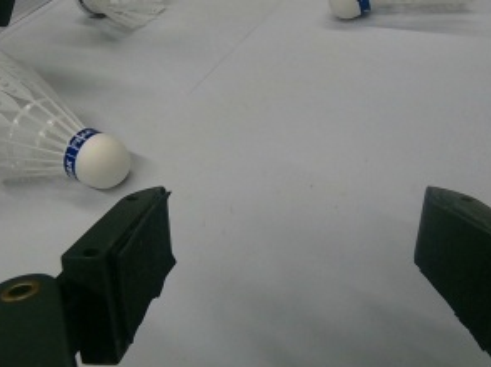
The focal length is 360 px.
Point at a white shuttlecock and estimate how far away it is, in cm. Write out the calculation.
Location: (14, 135)
Edges: (26, 175), (36, 76)
Span in the image = sqrt((36 - 26)^2 + (175 - 76)^2) = 100 px
True span ≈ 4.9 cm
Distance from the camera = focal length * true span / span in the image = 360 * 4.9 / 100 = 17.6 cm
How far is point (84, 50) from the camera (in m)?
0.278
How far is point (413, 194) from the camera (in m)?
0.142
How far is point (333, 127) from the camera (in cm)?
17.4
